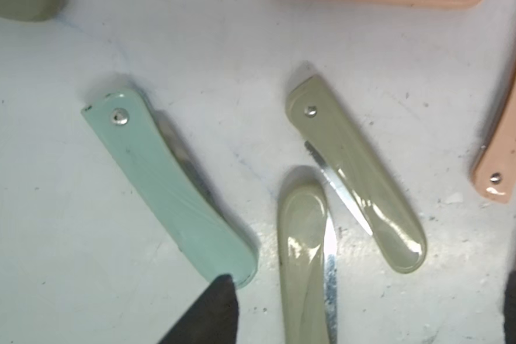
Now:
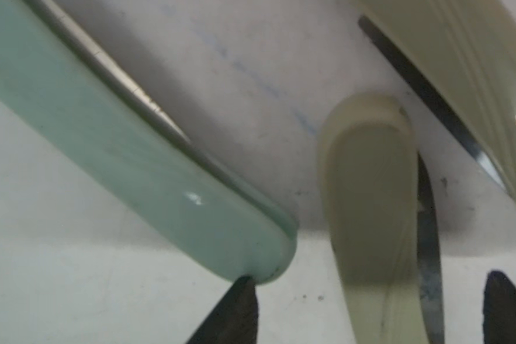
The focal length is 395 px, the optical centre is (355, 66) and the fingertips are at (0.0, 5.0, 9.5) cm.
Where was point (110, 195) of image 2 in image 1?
[161, 229]
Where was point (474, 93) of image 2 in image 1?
[354, 180]
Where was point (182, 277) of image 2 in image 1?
[179, 295]
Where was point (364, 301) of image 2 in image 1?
[294, 298]
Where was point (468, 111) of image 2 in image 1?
[352, 189]
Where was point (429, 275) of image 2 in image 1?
[330, 286]
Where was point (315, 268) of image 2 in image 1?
[264, 287]
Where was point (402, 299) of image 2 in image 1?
[314, 299]
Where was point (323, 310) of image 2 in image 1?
[265, 319]
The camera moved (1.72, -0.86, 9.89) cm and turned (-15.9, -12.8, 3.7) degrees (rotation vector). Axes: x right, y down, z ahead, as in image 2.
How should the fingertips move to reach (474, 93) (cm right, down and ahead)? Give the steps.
In image 1: (354, 180)
Lens distortion: small, but non-square pixels can throw off triangulation
Estimated depth ≈ 7.9 cm
Right of the camera = (x - centre x) · depth / focal length = (474 - 355) · 7.9 / 395 = 2.4 cm
Down from the camera = (y - centre y) · depth / focal length = (93 - 66) · 7.9 / 395 = 0.5 cm
Offset = (right, down, depth) - fingertips = (2.4, 0.5, 7.9) - (0.0, 5.0, 9.5) = (2.4, -4.5, -1.6) cm
If I closed now, would that point be between the fingertips? no
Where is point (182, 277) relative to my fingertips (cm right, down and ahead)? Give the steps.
In image 1: (179, 295)
Lens distortion: small
Without the rotation = (179, 295) rotated by (15.9, 12.8, -3.7) degrees = (299, 163)
Parallax in x = 299 - 182 = 117 px
Pixels from centre = 299 - 355 = -56 px
Depth = (focal length · move right - pixels from centre · move ahead) / parallax = (395 · 1.72 - (-56) · 9.89) / 117 = (679.4 - (-553.84)) / 117 = 1233.24 / 117 = 10.5 cm
Right of the camera ≈ -4.6 cm
Down from the camera ≈ 5.3 cm
Offset = (right, down, depth) - fingertips = (-4.6, 5.3, 10.5) - (0.0, 5.0, 9.5) = (-4.6, 0.3, 1.0) cm
If I closed now, would that point be between the fingertips? maybe
